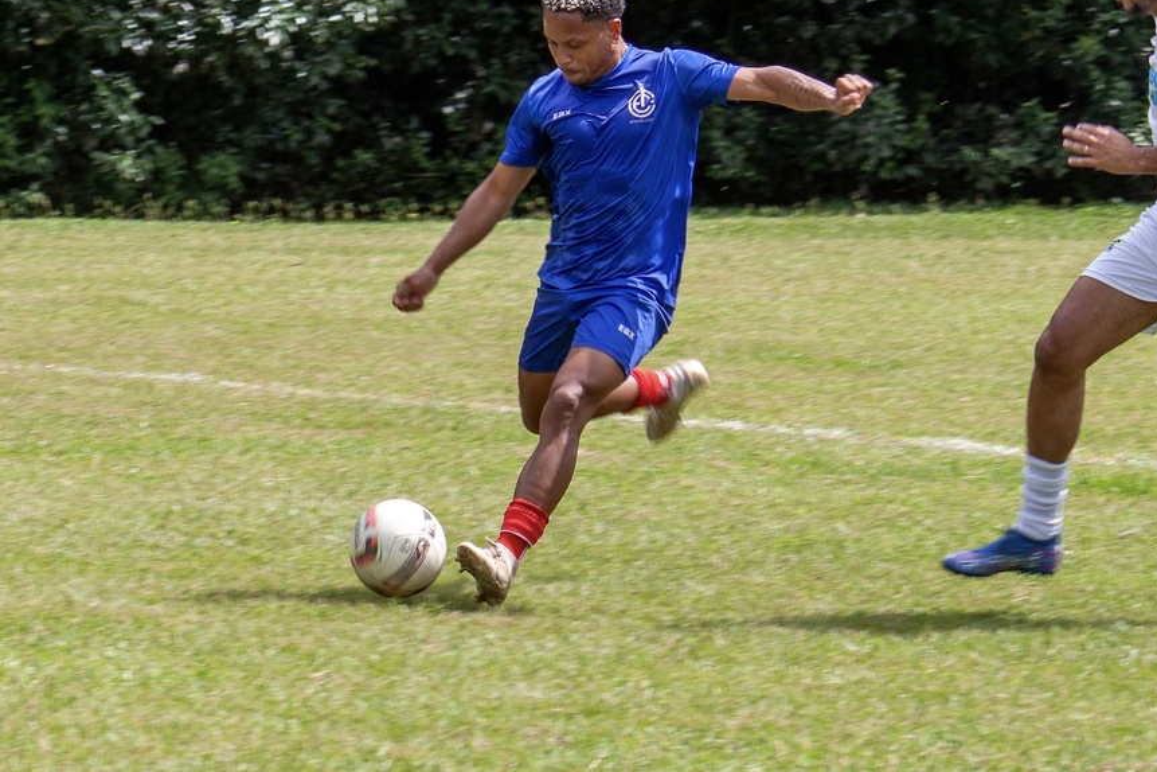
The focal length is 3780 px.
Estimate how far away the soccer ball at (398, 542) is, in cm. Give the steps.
Edges: (398, 498), (398, 598)
True span: about 29.8 cm
Span in the image = 598 - 498 = 100 px
Distance = focal length * true span / span in the image = 3780 * 29.8 / 100 = 1126.4 cm
